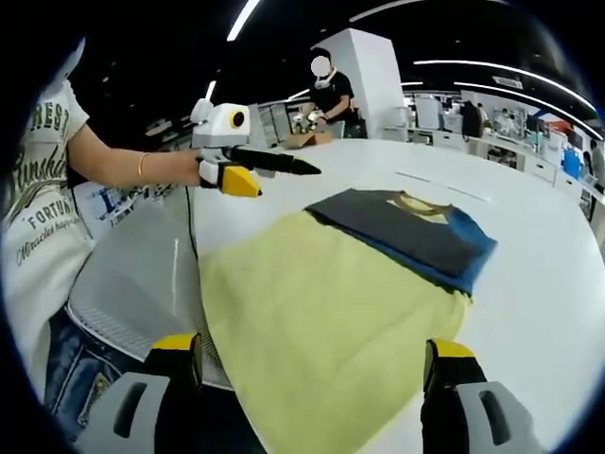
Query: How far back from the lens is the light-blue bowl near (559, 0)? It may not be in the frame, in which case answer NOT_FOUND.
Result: NOT_FOUND
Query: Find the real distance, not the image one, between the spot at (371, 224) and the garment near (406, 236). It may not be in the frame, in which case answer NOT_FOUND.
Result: ~64 millimetres
